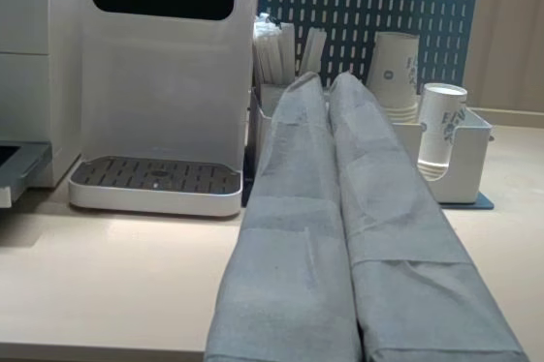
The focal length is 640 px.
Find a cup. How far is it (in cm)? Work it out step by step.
Position in the image: (441, 109)
Edges: (443, 83), (443, 167)
Size in pixels = 167 − 83 = 84 px
Actual size ≈ 10.1 cm
Depth = focal length × actual size ÷ size in pixels = 640 × 10.1 ÷ 84 = 77.0 cm
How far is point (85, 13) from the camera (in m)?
0.643
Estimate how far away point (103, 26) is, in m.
0.651
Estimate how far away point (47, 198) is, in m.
0.700
